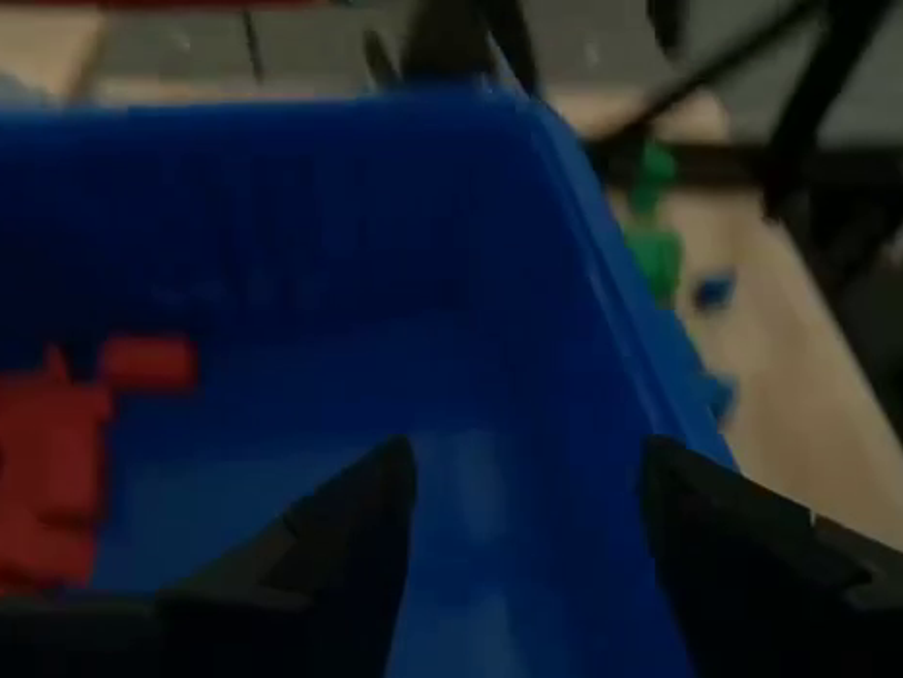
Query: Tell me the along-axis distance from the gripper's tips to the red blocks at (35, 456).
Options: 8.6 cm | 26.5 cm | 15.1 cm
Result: 26.5 cm
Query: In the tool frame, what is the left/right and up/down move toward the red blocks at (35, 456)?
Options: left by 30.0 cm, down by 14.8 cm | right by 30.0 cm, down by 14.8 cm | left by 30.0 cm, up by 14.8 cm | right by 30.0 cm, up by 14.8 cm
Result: left by 30.0 cm, down by 14.8 cm
